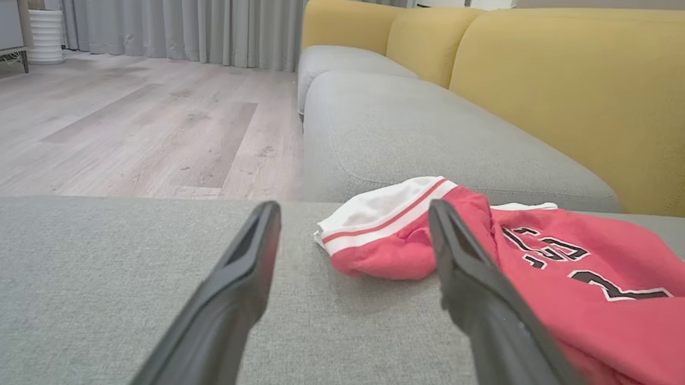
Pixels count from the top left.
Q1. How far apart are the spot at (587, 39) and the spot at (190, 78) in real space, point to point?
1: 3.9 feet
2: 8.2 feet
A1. 2

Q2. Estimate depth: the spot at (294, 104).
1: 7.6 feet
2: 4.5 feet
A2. 1

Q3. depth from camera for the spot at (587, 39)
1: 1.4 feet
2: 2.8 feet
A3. 2

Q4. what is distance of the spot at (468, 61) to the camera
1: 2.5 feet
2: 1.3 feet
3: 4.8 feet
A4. 3

